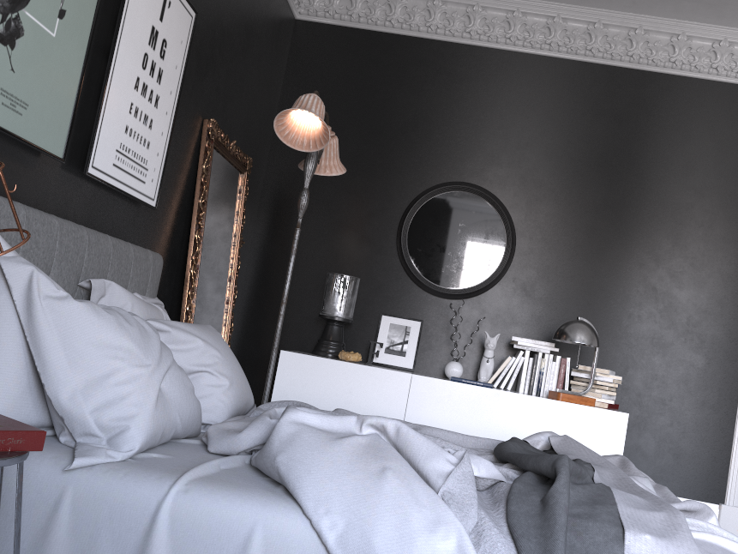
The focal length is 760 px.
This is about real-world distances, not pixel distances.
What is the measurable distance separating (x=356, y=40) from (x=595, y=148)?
6.88 ft

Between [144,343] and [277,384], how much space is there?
284 cm

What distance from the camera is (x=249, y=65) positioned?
5.24 m

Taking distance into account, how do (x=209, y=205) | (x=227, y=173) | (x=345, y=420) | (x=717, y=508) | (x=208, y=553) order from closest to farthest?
(x=208, y=553)
(x=345, y=420)
(x=209, y=205)
(x=227, y=173)
(x=717, y=508)

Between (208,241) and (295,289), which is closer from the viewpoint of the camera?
(208,241)

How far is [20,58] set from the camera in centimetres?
262

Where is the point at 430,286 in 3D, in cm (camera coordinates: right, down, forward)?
(48, 7, 584)

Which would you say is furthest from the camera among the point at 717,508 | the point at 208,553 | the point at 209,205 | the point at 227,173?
the point at 717,508

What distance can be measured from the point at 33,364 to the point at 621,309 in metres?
4.51

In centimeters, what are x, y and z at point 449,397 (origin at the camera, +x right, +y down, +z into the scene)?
(55, 82, 514)

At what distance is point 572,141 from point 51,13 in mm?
4174

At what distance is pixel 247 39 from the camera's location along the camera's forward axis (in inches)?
201

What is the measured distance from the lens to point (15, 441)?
169 centimetres

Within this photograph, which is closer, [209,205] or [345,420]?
[345,420]

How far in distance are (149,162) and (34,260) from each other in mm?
1213

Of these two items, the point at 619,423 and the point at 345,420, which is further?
the point at 619,423

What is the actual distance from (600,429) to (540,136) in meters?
2.31

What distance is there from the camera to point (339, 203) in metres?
6.03

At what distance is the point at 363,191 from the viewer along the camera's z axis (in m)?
6.02

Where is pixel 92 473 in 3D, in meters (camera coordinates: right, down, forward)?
(-0.75, 0.54, 2.09)

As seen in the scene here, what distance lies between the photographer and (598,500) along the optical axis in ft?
7.09

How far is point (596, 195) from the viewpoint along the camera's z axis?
5845 millimetres

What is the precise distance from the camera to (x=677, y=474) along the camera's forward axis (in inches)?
220
